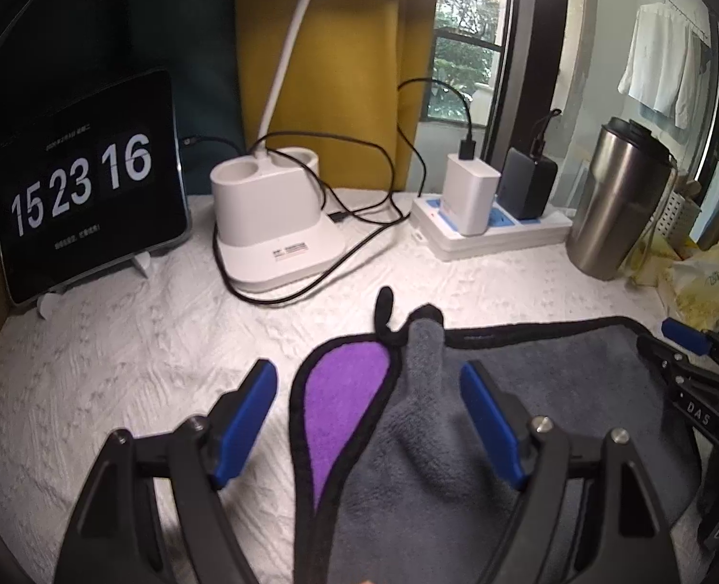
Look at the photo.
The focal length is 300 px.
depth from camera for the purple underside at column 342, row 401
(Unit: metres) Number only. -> 0.151
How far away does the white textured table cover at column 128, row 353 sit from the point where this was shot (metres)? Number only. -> 0.156
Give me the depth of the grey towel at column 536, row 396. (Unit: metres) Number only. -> 0.146
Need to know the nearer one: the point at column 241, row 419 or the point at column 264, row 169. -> point at column 241, row 419
